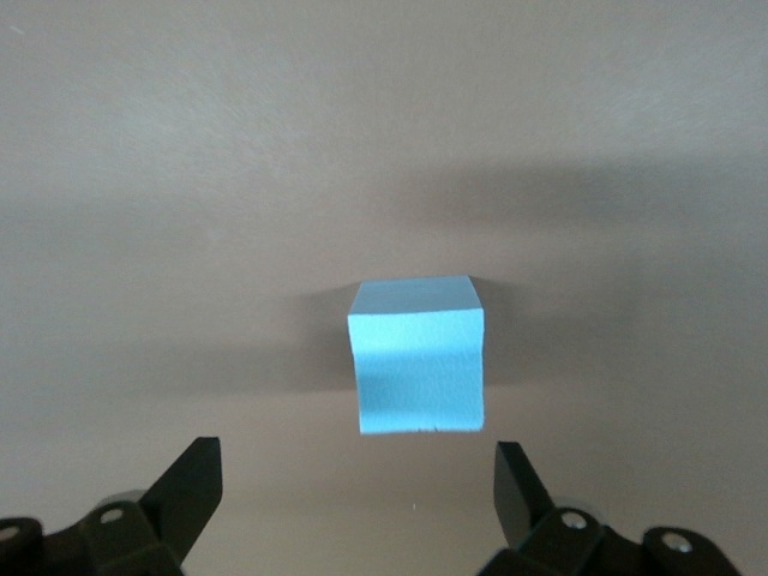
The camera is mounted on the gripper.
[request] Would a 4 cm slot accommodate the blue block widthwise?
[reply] nope
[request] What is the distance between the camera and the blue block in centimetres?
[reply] approximately 19.3 cm
